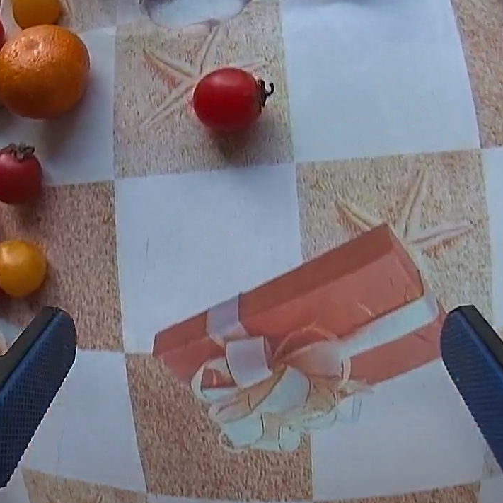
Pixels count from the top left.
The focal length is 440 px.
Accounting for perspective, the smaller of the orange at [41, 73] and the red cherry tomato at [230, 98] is the red cherry tomato.
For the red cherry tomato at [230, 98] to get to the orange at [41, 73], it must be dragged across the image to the left.
